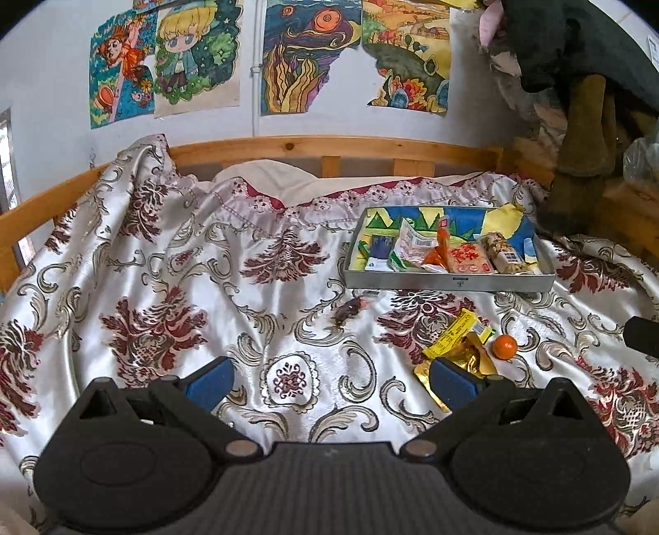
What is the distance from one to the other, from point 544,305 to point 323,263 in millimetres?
395

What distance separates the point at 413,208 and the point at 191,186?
489 millimetres

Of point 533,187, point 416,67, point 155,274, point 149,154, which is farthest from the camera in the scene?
point 416,67

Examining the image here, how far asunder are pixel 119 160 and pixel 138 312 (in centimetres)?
35.9

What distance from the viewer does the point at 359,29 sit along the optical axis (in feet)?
1.977

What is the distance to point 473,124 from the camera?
2.483 feet

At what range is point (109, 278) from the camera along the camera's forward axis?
35.4 cm

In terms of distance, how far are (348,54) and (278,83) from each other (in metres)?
0.204

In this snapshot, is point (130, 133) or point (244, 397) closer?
point (244, 397)

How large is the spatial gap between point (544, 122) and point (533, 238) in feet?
1.016

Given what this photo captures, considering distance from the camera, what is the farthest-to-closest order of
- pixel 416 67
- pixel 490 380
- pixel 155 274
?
1. pixel 416 67
2. pixel 155 274
3. pixel 490 380

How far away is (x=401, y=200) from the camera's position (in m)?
0.681

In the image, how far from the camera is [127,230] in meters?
0.447

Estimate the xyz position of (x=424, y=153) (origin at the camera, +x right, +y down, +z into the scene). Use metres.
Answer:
(0.247, -0.358, 0.743)

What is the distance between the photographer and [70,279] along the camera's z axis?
25.2cm

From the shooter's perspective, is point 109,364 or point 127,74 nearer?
point 109,364

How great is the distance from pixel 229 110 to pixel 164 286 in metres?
0.540

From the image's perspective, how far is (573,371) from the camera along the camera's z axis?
0.926ft

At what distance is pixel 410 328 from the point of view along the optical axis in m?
0.383

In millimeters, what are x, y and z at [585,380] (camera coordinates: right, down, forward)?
(303, 114, 261)

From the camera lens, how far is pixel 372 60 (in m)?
0.655

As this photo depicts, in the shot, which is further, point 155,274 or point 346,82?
point 346,82

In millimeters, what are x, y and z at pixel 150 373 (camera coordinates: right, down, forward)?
(-201, 96, 282)
